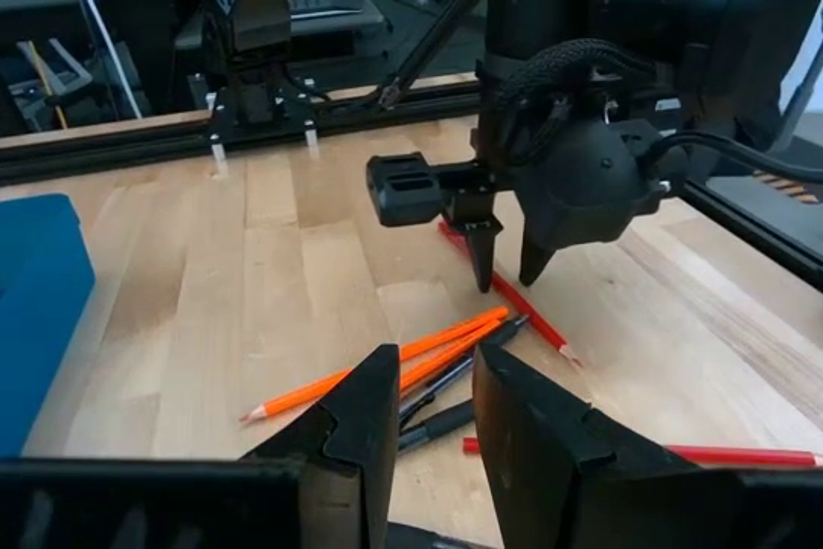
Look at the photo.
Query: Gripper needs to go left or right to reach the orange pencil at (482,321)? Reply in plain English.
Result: That's right.
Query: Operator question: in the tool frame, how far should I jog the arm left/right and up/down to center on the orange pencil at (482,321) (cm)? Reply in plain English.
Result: Move the gripper 4.5 centimetres right and 7.4 centimetres down.
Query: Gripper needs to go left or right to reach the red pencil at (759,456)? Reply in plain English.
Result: That's right.
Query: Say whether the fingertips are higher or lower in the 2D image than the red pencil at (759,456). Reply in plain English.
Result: In the 2D image, the fingertips appear higher than the red pencil at (759,456).
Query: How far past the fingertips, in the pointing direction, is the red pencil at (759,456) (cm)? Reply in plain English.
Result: I'd say 9.0 centimetres.
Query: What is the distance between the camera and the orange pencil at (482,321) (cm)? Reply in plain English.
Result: I'd say 30.7 centimetres.
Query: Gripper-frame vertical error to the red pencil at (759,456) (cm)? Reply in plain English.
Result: The up/down move of the end effector in its own frame that lines it up with the red pencil at (759,456) is 10.0 centimetres down.
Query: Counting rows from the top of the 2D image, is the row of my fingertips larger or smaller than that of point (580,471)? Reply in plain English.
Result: The row number is smaller for the fingertips.
